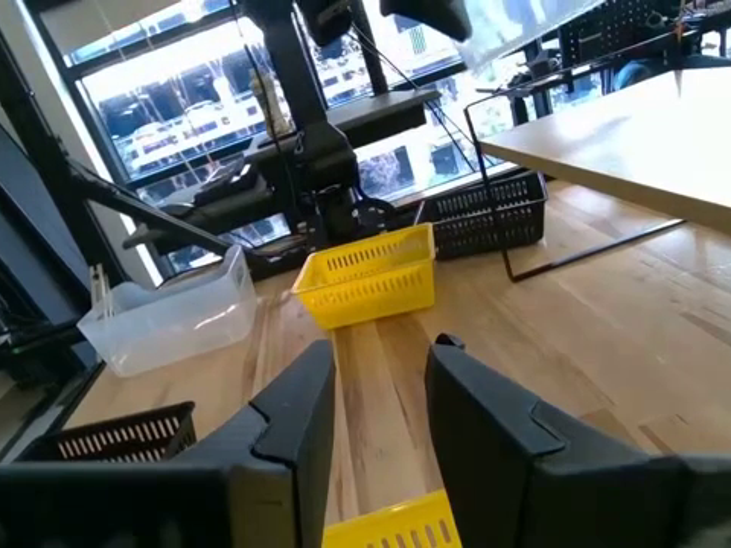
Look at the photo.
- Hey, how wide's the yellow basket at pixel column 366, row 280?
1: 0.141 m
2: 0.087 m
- 1
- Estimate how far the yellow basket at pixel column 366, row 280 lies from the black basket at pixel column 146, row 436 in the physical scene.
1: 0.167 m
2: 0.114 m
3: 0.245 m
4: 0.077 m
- 3
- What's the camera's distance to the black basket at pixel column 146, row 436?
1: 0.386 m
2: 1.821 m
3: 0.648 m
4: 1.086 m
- 1
